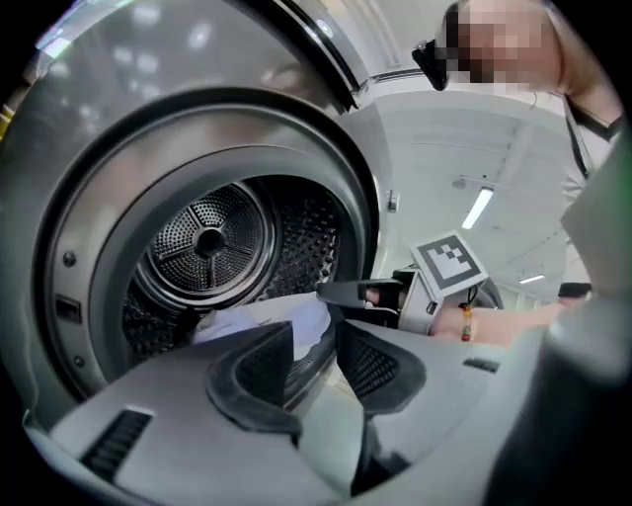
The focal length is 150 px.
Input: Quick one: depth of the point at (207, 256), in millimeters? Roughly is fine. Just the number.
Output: 481
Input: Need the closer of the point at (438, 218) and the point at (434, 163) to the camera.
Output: point at (434, 163)
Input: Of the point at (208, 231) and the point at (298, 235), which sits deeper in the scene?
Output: point at (298, 235)
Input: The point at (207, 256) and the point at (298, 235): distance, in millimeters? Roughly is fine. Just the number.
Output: 356
